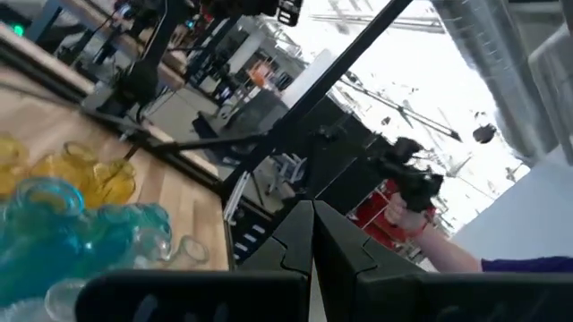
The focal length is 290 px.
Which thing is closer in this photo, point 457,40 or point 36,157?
point 36,157

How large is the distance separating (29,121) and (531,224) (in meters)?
4.511

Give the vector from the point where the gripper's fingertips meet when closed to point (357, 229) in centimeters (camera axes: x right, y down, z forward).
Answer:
(0.9, -0.1, -3.1)

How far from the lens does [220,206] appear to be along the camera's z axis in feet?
2.748

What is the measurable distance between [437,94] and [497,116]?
99.8cm

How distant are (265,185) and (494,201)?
3185 mm

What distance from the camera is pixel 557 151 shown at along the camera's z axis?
11.534 ft

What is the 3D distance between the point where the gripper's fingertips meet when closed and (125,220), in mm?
258

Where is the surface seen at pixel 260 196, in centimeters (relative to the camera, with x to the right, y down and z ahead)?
(-39.2, 47.4, 416.7)

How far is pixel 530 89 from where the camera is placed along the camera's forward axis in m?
3.092

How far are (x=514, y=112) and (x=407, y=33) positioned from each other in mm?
1687

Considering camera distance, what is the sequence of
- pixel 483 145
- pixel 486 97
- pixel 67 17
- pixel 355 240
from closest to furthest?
pixel 355 240, pixel 67 17, pixel 486 97, pixel 483 145

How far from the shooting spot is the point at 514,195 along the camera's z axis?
3.640 m

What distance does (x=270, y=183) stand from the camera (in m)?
4.740

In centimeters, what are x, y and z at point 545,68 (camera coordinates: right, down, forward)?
(254.9, -94.0, 284.2)

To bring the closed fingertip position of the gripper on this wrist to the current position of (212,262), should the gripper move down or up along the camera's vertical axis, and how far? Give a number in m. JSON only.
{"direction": "down", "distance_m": 0.190}

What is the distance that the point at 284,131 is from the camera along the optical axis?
823 mm

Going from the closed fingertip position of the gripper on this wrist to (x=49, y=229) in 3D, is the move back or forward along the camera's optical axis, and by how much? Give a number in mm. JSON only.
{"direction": "forward", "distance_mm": 114}

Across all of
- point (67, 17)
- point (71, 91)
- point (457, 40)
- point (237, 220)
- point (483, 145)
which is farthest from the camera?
point (483, 145)

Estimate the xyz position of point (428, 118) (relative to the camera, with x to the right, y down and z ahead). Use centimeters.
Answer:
(218.1, -69.8, 449.6)

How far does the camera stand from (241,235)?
3.131 ft

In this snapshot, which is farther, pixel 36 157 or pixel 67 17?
pixel 67 17

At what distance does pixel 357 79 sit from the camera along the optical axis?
486.9 cm

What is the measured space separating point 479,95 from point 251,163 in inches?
152.76

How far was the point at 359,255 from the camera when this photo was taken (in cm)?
6.5

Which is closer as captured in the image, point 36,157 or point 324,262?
point 324,262

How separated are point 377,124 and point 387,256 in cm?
502.3
